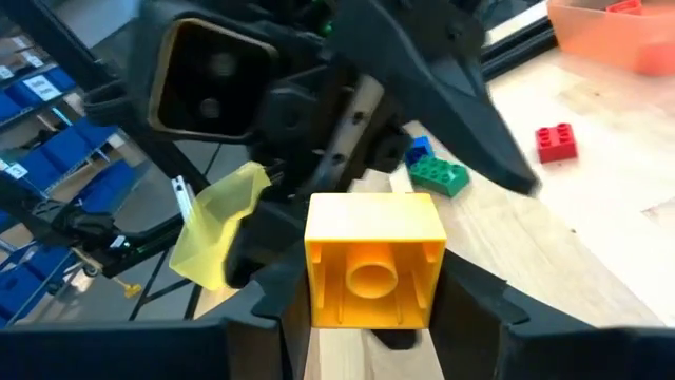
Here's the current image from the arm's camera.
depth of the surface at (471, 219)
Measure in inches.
13.0
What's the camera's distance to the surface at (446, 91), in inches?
3.5
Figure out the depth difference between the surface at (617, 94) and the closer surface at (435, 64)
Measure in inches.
9.5
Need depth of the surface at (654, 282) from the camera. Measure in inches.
8.6
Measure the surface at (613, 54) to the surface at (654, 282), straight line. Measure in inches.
11.5
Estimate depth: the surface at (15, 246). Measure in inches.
112.3
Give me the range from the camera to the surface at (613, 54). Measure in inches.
15.1
